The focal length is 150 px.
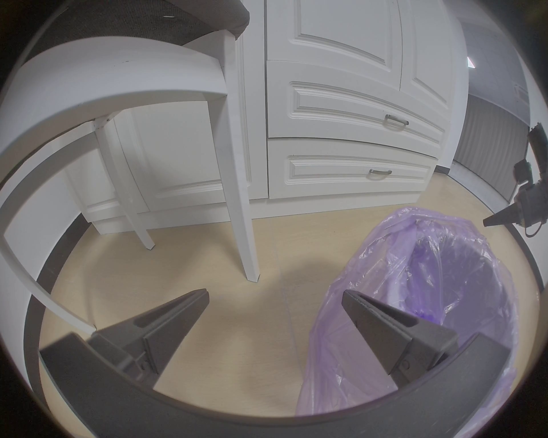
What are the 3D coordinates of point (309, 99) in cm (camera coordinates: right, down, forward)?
(8.3, -28.5, 28.5)

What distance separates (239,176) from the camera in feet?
0.57

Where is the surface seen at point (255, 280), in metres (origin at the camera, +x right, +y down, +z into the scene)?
(-0.043, 0.141, 0.326)

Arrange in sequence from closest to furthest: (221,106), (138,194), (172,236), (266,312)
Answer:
(221,106) → (266,312) → (138,194) → (172,236)

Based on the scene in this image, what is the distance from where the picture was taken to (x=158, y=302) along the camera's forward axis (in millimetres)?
274

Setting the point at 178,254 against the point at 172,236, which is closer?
the point at 178,254

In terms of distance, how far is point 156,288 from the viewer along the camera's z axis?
0.30 meters

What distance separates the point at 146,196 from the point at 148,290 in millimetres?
281

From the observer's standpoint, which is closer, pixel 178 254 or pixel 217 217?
pixel 178 254

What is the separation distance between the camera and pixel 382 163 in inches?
16.76

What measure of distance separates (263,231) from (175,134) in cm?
36.8

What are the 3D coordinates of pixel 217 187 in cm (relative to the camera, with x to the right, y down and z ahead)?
(-16.3, -9.2, 40.6)

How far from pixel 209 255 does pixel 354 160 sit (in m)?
0.52

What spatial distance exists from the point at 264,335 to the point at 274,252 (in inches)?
8.29

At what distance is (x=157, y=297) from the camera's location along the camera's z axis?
0.28m

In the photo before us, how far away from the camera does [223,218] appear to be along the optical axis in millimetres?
492

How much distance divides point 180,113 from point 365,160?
1.770 ft

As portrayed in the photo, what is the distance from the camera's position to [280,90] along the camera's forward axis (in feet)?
0.88

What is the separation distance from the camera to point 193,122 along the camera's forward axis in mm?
283

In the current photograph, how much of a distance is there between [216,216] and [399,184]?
73.1 centimetres

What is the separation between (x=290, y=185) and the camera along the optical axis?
0.44 m

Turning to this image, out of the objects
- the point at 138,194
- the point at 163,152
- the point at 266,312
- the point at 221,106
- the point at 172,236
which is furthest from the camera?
the point at 172,236

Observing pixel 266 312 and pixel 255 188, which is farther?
pixel 255 188
